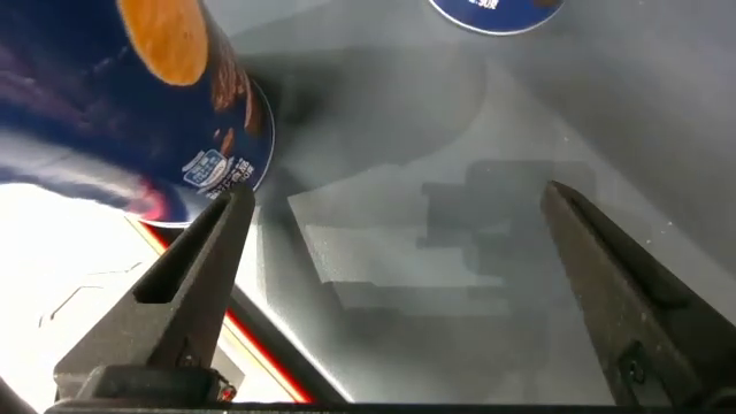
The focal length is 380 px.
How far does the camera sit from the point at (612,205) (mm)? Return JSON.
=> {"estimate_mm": 140}
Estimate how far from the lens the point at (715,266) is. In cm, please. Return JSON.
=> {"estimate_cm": 14.0}
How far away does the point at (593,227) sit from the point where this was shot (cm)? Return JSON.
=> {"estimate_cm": 9.7}
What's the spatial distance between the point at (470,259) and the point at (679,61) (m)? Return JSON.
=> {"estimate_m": 0.115}
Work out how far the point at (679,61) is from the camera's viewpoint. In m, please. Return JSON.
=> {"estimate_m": 0.149}
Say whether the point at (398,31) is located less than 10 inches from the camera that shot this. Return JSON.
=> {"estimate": true}
